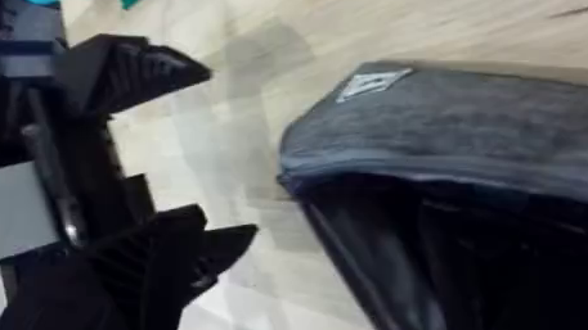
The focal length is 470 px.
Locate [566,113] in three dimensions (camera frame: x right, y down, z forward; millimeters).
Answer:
(82, -16, 141)

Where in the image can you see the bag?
(508, 215)

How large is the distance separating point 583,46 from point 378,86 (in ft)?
0.29

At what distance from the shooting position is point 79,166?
31.6 cm

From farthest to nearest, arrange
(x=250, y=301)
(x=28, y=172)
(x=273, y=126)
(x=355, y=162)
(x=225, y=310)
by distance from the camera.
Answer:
(x=225, y=310)
(x=250, y=301)
(x=273, y=126)
(x=28, y=172)
(x=355, y=162)

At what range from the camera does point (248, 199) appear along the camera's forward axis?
1.420 feet

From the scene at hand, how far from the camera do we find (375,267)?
199mm

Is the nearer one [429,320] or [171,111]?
[429,320]

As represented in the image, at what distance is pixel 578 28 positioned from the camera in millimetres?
200

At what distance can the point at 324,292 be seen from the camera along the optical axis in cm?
36.5

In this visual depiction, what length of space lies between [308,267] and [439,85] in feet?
0.72

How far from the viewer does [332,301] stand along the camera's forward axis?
359mm

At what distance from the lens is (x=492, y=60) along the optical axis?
23.2 centimetres

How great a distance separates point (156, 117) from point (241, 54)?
0.672ft

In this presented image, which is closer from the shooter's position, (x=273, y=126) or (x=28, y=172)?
(x=28, y=172)

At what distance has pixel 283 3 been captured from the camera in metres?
0.35

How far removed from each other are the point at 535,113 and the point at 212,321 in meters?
0.47

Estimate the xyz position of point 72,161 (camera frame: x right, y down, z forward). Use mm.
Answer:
(-145, -2, 313)
